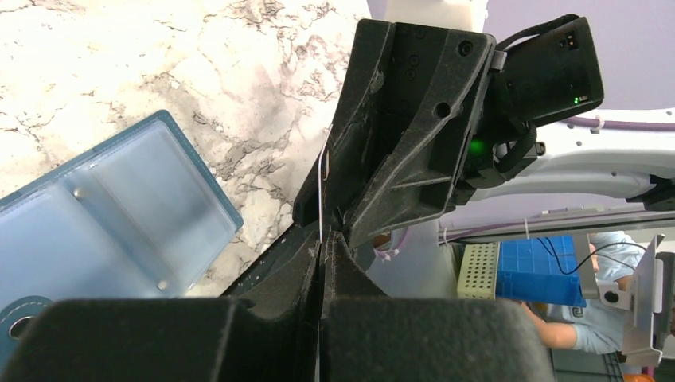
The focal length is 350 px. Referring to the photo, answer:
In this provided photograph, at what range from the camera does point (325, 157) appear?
6.85 inches

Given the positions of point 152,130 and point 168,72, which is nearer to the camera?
point 152,130

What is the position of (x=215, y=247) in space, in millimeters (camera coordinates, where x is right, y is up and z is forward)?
(-90, -37, 246)

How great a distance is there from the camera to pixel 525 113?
9.74 inches

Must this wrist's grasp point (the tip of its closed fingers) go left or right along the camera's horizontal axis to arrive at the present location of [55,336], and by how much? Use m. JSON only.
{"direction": "left", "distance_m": 0.019}

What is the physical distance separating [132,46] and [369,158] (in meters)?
0.17

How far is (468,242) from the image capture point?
77.5cm

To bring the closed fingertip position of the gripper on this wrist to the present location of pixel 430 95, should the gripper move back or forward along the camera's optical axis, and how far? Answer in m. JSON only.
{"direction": "forward", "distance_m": 0.024}

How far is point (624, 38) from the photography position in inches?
20.84

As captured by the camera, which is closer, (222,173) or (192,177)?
(192,177)

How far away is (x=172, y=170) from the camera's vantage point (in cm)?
22.6

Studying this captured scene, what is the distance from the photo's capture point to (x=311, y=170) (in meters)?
0.17

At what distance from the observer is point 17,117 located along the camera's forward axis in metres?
0.17

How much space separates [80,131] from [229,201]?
0.350ft

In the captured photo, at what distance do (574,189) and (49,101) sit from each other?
0.48 metres

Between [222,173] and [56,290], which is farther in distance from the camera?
[222,173]

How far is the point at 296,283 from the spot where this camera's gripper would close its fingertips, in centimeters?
6.2

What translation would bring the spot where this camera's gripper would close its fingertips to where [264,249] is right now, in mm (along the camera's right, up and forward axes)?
(-60, -30, 157)

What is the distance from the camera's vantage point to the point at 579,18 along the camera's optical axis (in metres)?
0.21

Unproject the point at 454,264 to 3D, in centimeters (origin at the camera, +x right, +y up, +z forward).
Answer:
(28.9, -17.6, 87.4)

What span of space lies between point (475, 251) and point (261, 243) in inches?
27.59

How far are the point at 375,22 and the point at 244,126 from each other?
160 millimetres

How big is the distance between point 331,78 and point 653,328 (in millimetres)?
599

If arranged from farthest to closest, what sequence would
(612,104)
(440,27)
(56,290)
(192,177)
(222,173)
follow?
(612,104) > (222,173) > (192,177) > (440,27) > (56,290)

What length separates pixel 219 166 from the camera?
0.28 m

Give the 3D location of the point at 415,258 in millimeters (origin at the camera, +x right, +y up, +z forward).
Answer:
(139, -116, 637)

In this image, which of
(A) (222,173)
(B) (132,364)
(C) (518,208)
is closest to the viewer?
(B) (132,364)
